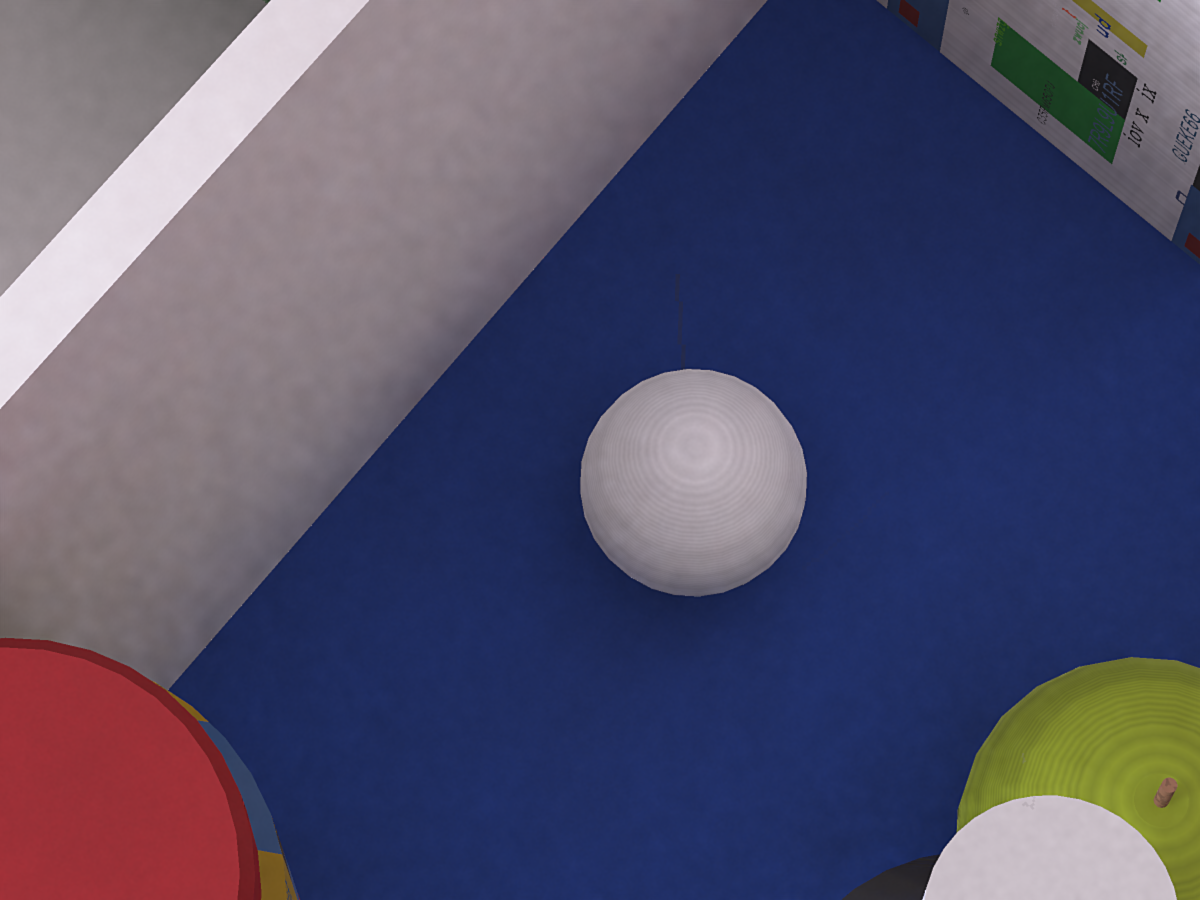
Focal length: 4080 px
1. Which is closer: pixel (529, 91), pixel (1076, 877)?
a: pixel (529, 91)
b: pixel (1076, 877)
b: pixel (1076, 877)
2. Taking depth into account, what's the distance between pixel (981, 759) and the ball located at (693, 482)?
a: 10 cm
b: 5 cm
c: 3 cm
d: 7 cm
d: 7 cm
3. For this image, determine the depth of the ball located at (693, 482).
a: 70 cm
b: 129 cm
a: 70 cm
